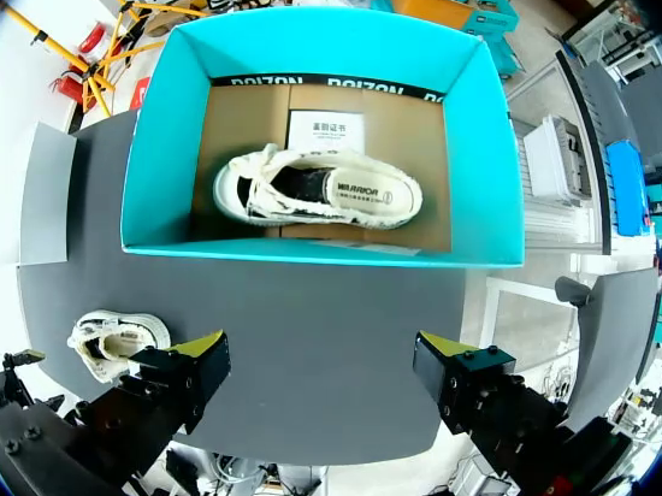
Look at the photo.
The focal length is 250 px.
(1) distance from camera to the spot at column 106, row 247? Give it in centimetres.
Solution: 33.2
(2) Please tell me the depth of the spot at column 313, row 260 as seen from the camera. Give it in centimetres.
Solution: 18.9
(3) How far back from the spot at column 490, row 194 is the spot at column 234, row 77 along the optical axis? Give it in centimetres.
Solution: 6.0
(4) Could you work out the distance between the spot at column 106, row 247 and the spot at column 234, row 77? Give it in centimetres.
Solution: 37.3
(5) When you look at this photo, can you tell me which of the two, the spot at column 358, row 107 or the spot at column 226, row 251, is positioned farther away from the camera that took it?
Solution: spot at column 358, row 107
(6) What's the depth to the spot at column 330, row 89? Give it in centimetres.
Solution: 33.8
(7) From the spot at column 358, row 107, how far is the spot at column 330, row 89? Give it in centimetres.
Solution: 5.3
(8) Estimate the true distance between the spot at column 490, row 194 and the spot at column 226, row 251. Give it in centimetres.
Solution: 28.6
